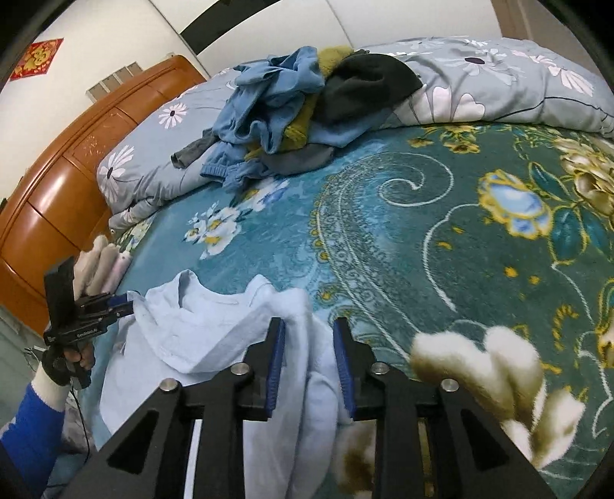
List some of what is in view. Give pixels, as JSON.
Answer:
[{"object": "orange-brown wooden headboard", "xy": [58, 180]}]

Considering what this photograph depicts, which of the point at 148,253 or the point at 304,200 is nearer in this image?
the point at 304,200

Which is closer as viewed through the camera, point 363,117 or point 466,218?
point 466,218

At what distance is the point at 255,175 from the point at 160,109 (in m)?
0.880

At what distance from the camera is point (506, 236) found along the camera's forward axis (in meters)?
0.129

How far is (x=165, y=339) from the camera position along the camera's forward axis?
0.211m

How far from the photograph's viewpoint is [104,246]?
0.432 m

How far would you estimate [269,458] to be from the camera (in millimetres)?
100

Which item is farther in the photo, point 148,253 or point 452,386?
point 148,253

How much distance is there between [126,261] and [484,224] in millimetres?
691

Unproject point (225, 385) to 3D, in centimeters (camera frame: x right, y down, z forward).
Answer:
(-2.8, 4.1, 6.9)

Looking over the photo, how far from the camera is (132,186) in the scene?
0.594 metres

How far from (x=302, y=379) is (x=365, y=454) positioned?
0.201 ft

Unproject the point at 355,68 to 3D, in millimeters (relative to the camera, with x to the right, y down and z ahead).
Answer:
(65, -257, 226)

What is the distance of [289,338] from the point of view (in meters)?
0.139

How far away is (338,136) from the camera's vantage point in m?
0.269

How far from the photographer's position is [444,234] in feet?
0.523

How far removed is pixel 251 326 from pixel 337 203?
0.489 feet
